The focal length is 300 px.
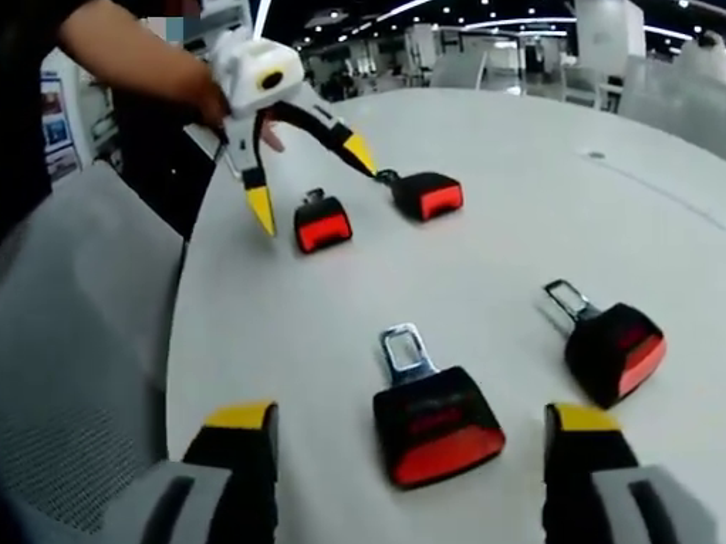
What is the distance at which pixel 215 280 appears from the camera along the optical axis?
0.278 metres

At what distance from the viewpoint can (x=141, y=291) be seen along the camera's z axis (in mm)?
253

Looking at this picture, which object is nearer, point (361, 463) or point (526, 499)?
point (526, 499)

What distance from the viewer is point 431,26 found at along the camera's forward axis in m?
4.420

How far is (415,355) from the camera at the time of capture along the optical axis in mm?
162

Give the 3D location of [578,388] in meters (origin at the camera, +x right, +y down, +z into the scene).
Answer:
(0.110, 0.061, 0.117)

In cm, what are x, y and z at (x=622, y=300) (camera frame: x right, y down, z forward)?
(17.6, 1.9, 14.7)

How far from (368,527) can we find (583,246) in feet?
0.810

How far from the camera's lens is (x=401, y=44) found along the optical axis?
487.4 cm

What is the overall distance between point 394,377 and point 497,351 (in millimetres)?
60

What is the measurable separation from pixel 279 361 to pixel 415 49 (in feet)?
21.313

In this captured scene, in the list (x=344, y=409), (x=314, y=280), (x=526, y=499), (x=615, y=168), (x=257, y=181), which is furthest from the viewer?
(x=615, y=168)

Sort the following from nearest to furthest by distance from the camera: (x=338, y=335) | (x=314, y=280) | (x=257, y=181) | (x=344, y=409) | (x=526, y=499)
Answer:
(x=526, y=499) < (x=344, y=409) < (x=338, y=335) < (x=314, y=280) < (x=257, y=181)

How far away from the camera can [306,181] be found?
445 mm

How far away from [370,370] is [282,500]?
0.291 ft

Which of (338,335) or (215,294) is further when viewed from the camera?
(215,294)

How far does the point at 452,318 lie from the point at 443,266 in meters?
0.053

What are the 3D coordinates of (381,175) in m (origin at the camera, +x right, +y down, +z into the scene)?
(0.023, -0.127, 0.380)

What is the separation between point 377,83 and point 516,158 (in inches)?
223.73

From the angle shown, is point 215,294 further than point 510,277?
Yes

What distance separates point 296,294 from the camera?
231 mm

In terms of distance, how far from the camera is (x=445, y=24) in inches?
170.67

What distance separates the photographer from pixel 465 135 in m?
0.495
